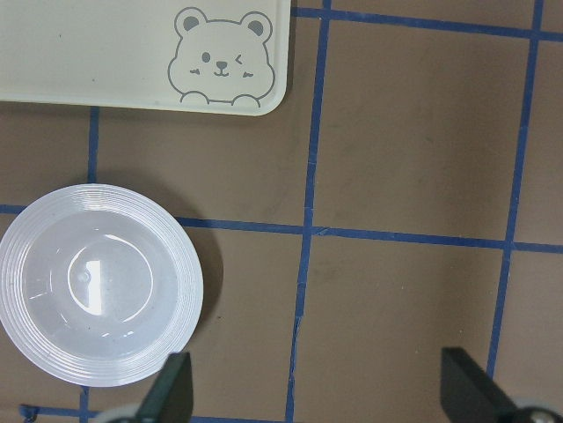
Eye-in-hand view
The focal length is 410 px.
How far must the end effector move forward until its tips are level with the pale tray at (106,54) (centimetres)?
Estimated 30.0 centimetres.

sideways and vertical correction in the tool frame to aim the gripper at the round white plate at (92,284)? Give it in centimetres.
Move the gripper 23.1 centimetres to the left and 5.3 centimetres down.

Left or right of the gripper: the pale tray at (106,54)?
Confirmed: left.

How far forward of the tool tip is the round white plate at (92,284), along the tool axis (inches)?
The round white plate at (92,284): 11.9 inches.

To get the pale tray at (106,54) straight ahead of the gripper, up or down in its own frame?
In the tool frame, pointing straight at the pale tray at (106,54) requires the gripper to move up.

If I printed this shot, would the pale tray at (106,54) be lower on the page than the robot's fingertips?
No.

